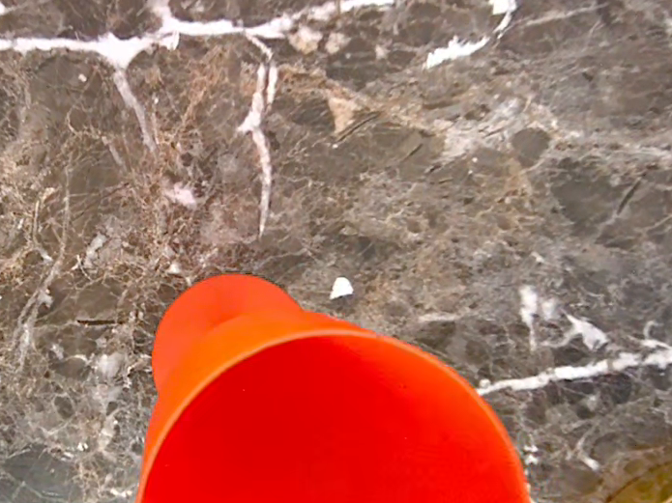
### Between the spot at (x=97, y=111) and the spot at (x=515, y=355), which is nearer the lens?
The spot at (x=97, y=111) sits closer.

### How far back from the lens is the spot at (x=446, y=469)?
Looks like 16.8 cm.

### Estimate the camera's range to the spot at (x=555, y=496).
Close to 34.5 cm.

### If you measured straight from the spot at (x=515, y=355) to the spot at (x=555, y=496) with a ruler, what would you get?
Straight line: 6.5 cm.

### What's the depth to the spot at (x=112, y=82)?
Its depth is about 27.5 cm.

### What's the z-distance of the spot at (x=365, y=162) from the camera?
I'd say 30.9 cm.

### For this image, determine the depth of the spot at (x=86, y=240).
Depth: 27.6 cm.

